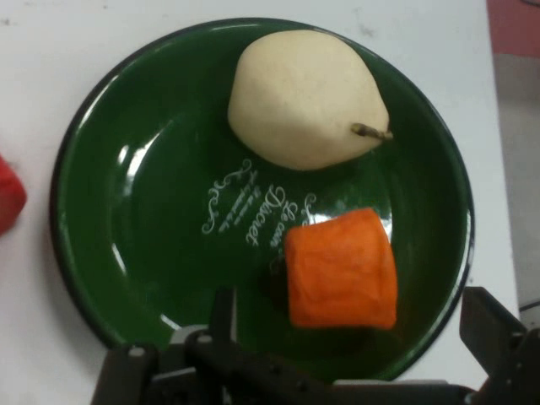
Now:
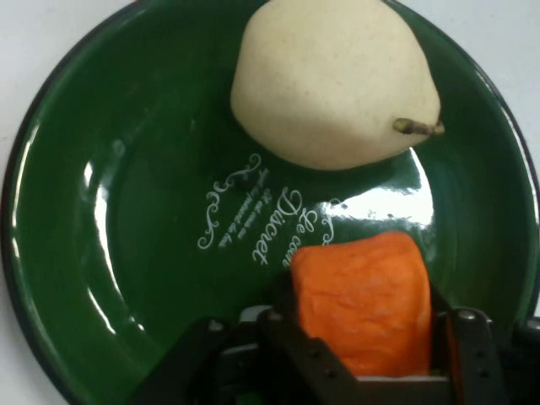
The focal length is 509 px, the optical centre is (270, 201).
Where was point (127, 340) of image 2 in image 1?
[148, 302]
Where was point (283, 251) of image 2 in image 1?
[271, 235]
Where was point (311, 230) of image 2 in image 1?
[293, 218]
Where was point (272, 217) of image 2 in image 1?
[261, 208]
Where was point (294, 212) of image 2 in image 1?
[279, 204]
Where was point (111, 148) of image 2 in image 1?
[133, 154]
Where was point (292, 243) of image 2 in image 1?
[277, 228]
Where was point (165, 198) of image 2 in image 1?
[176, 194]
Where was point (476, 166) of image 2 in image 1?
[420, 165]
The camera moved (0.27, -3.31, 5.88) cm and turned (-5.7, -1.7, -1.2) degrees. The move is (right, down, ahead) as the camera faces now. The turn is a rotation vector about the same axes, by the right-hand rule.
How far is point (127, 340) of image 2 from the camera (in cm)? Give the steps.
Same point in image 1: (148, 302)
Lens distortion: small
Corrected for the turn = (148, 302) rotated by (5.7, 1.7, 1.2) degrees = (164, 247)
Shift in y = 247 − 340 = -93 px
Pixels from centre = 247 − 201 = 46 px
Depth = (focal length × move down − pixels from centre × move ahead) / shift = (509 × (-3.31) − 46 × 5.88) / (-93) = (-1684.79 − 270.48) / (-93) = -1955.27 / (-93) = 21.0 cm
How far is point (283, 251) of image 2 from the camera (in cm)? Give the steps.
Same point in image 1: (271, 235)
Lens distortion: small
Corrected for the turn = (271, 235) rotated by (5.7, 1.7, 1.2) degrees = (286, 184)
Shift in y = 184 − 251 = -67 px
Pixels from centre = 184 − 201 = -17 px
Depth = (focal length × move down − pixels from centre × move ahead) / shift = (509 × (-3.31) − (-17) × 5.88) / (-67) = (-1684.79 − (-99.96)) / (-67) = -1584.83 / (-67) = 23.7 cm
